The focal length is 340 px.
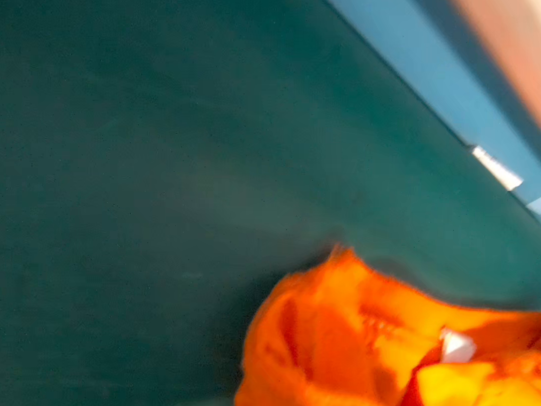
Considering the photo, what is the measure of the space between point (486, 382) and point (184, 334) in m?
0.15

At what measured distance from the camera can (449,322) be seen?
5.75 inches

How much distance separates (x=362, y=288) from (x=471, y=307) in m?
0.09

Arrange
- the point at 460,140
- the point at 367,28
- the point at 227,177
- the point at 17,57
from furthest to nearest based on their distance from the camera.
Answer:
1. the point at 460,140
2. the point at 367,28
3. the point at 227,177
4. the point at 17,57

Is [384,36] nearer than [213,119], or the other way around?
[213,119]

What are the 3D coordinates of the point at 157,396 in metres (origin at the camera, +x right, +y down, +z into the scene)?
(-0.032, 0.052, 0.096)

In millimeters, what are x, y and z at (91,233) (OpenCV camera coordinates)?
(-45, 8, 91)

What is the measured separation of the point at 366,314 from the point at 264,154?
0.07 meters

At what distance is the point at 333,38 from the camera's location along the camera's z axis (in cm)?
12.7

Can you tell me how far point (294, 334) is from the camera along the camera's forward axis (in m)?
0.10

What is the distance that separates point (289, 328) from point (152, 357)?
40 millimetres

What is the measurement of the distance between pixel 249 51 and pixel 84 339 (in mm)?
90

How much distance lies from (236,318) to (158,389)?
28mm

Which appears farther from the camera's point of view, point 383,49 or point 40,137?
point 383,49

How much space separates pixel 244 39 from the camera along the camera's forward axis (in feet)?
0.36

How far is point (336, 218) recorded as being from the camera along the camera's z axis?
0.12 m

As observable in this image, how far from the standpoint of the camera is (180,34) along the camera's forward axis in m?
0.10

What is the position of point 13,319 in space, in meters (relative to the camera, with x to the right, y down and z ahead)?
(-0.060, 0.026, 0.083)

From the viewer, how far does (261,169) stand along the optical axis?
0.368 ft

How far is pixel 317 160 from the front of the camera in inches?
4.82

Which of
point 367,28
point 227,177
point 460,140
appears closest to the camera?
point 227,177

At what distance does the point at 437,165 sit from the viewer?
0.15 meters

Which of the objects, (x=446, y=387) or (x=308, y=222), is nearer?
(x=308, y=222)
